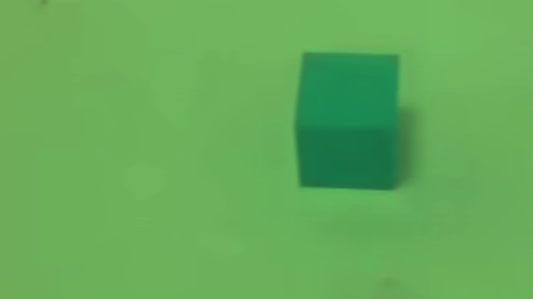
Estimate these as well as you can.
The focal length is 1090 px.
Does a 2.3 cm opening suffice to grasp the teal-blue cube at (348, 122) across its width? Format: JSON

{"value": false}

